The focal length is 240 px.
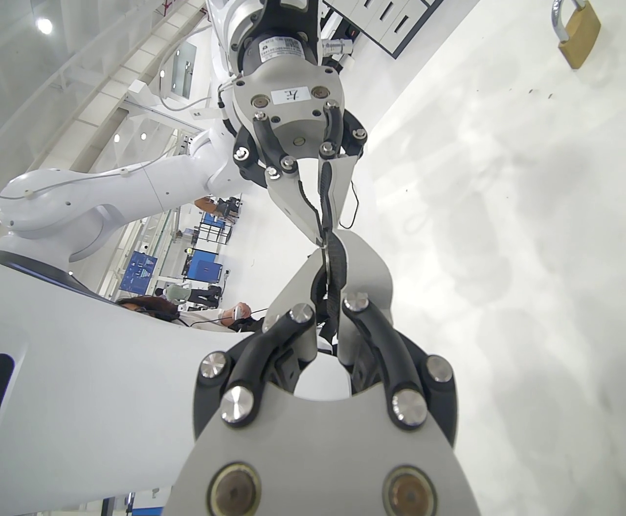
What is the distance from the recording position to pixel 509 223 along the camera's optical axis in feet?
0.698

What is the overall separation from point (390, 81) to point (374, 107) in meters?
0.216

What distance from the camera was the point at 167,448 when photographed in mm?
260

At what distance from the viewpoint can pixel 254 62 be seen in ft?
0.508

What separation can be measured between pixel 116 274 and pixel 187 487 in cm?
549.8

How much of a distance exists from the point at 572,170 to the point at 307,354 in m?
0.250

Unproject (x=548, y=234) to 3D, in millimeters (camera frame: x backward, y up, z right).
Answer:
(-182, 10, 189)

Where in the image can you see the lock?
(580, 37)

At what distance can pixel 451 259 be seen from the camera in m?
0.258

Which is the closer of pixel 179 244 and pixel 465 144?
pixel 465 144

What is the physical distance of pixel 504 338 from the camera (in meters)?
0.194

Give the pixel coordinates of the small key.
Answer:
(327, 264)

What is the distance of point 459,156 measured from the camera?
0.281 m

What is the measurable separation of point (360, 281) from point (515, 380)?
191 mm

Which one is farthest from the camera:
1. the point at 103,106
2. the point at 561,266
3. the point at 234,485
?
the point at 103,106

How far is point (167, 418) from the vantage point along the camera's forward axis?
26.9 cm

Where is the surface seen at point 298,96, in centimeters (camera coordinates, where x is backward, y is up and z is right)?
(-14.7, 9.7, -1.3)

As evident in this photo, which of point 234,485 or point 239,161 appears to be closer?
point 234,485

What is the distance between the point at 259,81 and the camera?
148mm
